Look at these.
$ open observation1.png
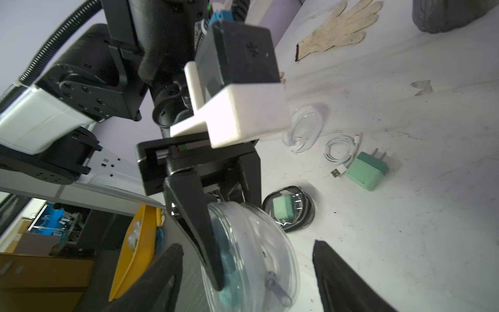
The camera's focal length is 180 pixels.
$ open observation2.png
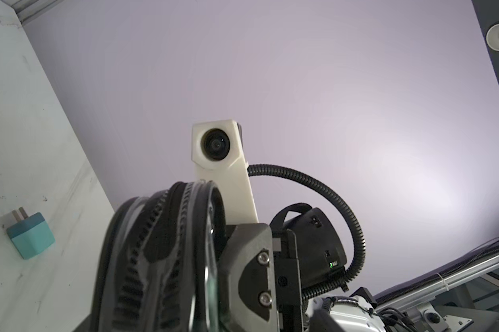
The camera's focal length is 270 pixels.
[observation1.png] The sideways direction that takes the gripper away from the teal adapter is left.
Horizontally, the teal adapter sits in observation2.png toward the left.
